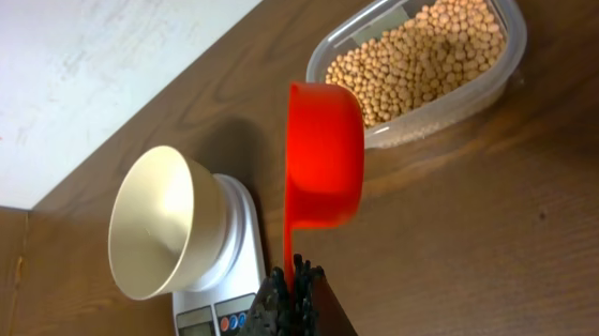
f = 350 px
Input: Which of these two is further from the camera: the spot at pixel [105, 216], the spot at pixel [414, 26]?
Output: The spot at pixel [105, 216].
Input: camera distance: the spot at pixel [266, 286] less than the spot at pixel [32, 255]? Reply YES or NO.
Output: YES.
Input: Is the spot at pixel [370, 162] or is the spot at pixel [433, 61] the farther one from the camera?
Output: The spot at pixel [370, 162].
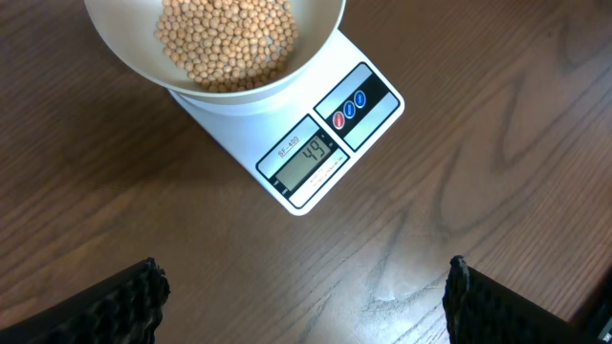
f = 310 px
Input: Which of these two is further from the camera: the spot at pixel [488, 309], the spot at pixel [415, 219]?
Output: The spot at pixel [415, 219].
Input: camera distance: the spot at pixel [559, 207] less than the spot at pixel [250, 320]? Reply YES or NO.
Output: NO.
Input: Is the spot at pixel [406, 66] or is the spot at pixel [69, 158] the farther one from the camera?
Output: The spot at pixel [406, 66].
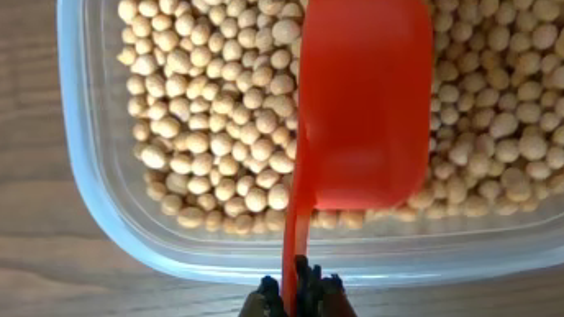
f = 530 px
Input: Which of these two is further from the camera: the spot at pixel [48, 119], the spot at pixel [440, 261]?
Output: The spot at pixel [48, 119].
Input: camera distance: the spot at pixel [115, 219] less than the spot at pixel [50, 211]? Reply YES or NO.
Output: YES.
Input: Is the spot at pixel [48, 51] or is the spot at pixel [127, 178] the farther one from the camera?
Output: The spot at pixel [48, 51].
